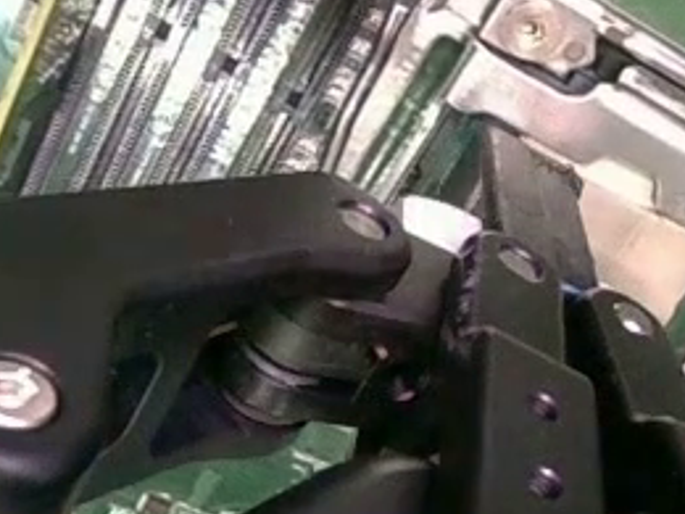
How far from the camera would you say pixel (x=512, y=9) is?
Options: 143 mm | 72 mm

143 mm

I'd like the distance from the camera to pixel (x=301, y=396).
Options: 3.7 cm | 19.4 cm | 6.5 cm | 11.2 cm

11.2 cm

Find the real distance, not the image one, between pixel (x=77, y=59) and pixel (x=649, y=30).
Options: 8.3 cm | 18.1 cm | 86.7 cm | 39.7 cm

8.3 cm

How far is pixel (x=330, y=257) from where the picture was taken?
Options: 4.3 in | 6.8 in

4.3 in

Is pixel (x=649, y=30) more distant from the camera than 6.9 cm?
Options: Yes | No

Yes

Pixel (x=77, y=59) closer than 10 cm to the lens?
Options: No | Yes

No

